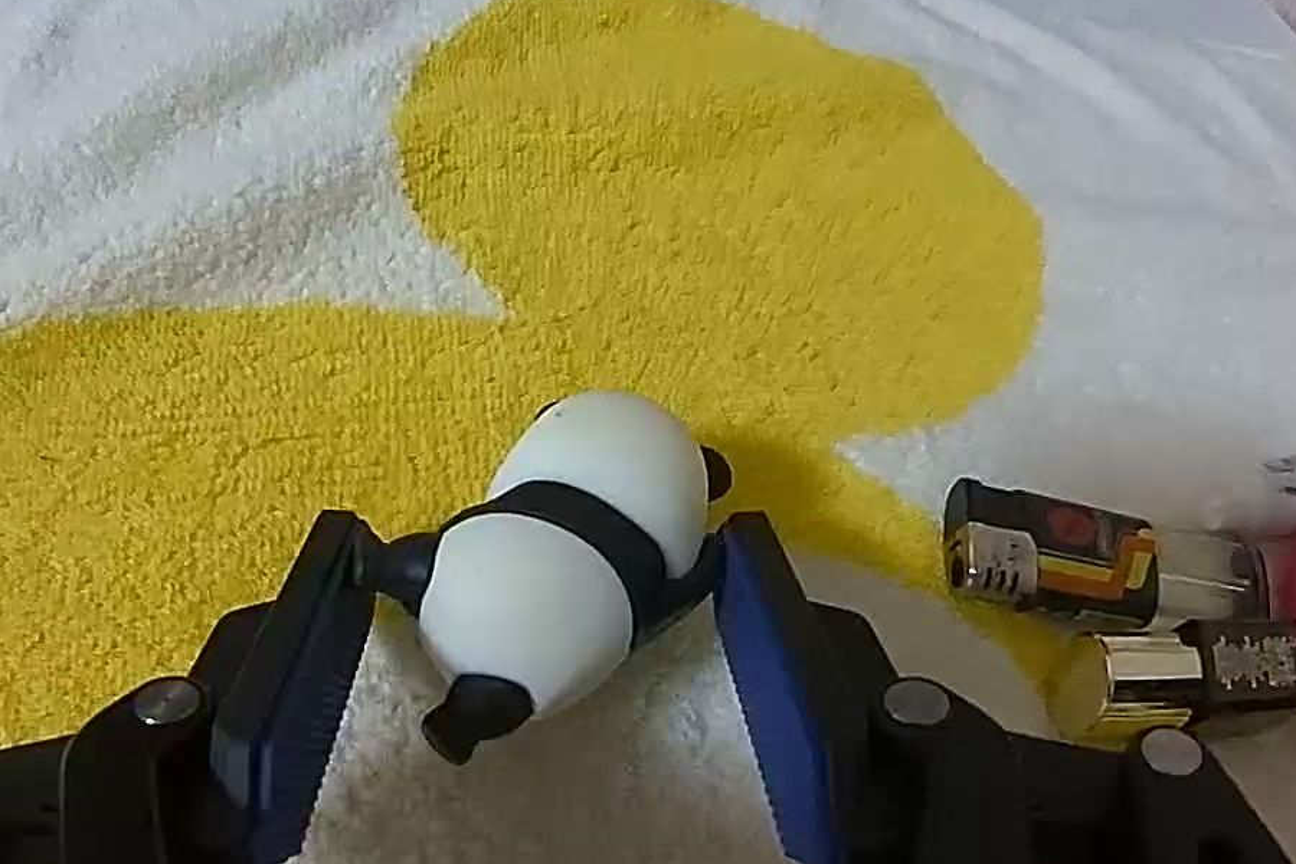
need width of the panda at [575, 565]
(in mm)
It's about 26 millimeters across.
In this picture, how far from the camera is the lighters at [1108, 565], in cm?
13.4 centimeters.
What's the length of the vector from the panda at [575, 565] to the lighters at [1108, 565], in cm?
About 10.7 centimeters.
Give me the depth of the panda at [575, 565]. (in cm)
Roughly 10.0 centimeters.
